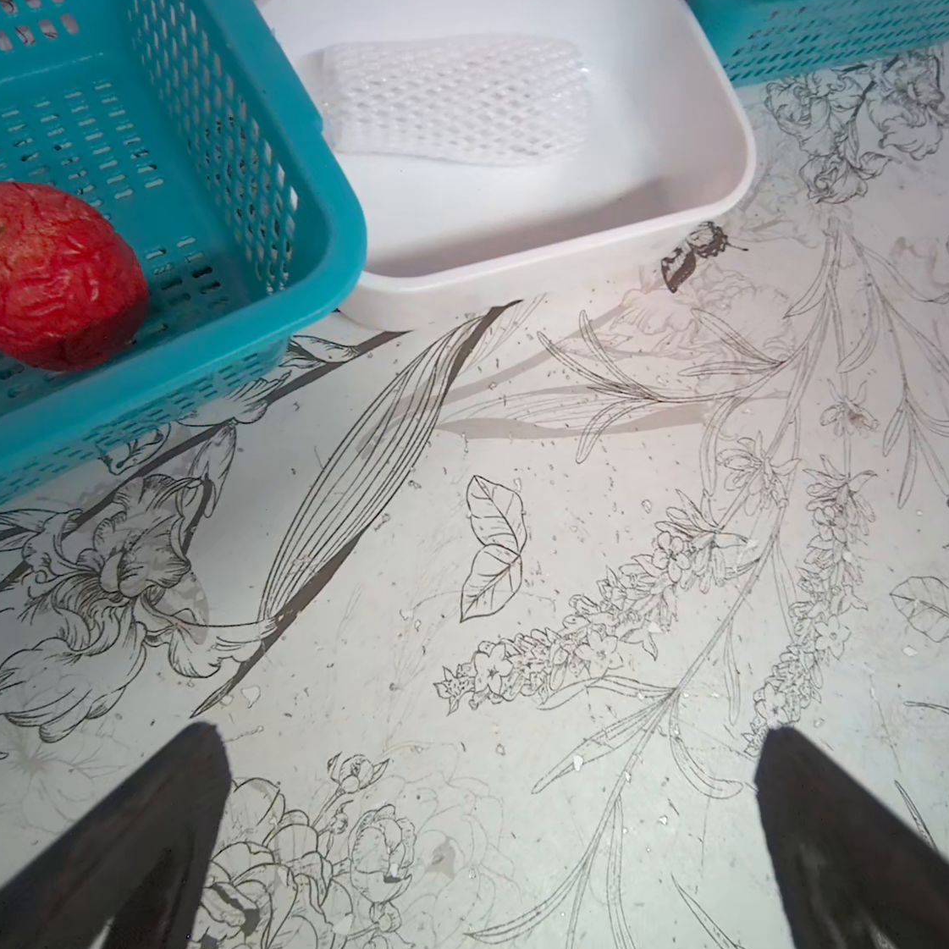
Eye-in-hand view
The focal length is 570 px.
Question: is the gripper right of the bare red apple
Yes or no?
Answer: yes

Question: How far must the end effector travel sideways and vertically to aim directly at the white tub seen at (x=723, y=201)? Give it in inches.
Answer: right 4.4 in, up 2.3 in

Question: Report the distance the bare red apple lies ahead of the fingertips along the gripper's heading. Give it in inches.
Answer: 6.0 in

